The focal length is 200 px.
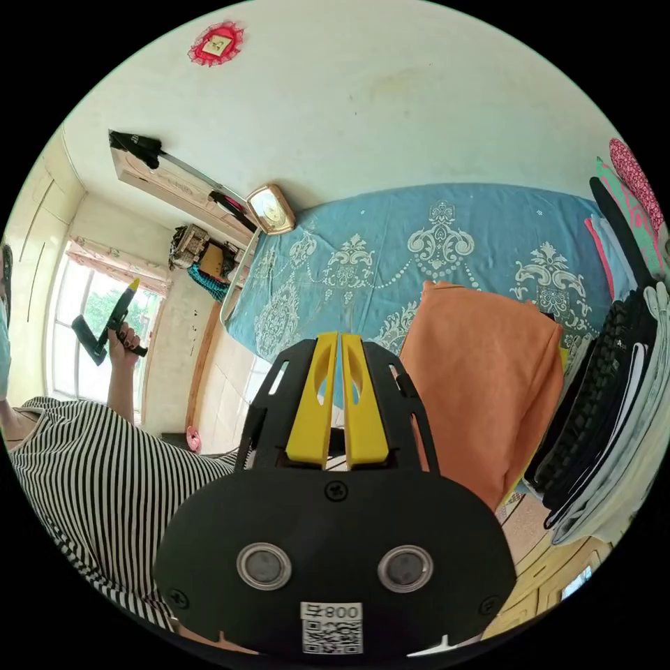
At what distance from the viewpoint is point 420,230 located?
644mm

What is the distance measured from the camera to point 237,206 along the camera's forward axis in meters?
1.248

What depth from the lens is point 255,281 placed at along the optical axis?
52.30 inches

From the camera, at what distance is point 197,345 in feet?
10.296

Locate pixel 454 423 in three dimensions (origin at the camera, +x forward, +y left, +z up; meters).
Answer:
(0.275, -0.194, -0.139)

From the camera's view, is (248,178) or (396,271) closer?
(396,271)

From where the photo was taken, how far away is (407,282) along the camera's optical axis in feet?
2.081

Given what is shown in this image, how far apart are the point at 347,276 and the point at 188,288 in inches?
129.69

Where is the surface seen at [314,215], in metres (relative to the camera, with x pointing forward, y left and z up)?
(1.088, 0.151, 0.790)

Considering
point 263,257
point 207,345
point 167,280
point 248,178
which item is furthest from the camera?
point 207,345

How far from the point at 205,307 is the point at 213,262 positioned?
1.102 meters

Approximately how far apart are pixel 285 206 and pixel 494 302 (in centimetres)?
128.2

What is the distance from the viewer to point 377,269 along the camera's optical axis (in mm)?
728

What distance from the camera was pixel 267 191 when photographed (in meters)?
0.996

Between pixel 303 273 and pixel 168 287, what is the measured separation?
2.971 metres

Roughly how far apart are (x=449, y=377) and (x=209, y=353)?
3.971 metres

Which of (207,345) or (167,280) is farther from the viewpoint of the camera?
(207,345)

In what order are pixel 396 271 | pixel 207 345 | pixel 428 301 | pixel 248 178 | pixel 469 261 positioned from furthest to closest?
pixel 207 345 > pixel 248 178 > pixel 396 271 > pixel 469 261 > pixel 428 301

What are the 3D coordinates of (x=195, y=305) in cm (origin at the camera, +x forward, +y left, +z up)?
(290.9, 255.0, 62.4)

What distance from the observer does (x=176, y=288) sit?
2.538 m

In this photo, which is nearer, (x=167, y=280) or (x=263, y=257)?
(x=263, y=257)

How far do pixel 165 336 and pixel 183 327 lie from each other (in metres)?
0.367

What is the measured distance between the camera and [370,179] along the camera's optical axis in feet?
2.509
